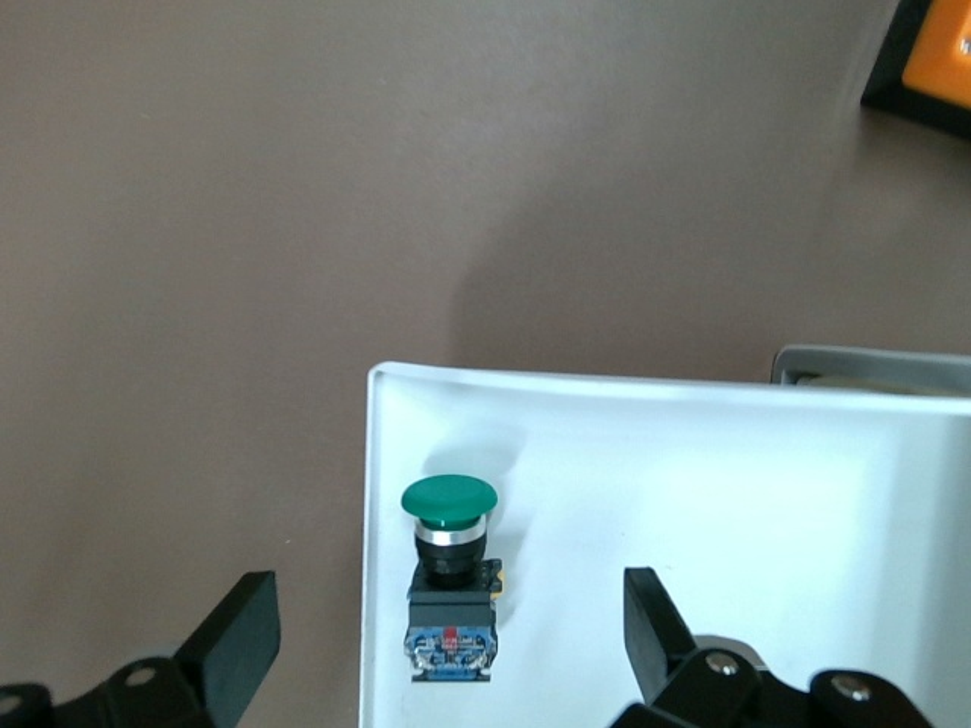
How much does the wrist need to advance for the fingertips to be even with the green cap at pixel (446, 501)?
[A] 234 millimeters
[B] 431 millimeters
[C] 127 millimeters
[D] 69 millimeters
D
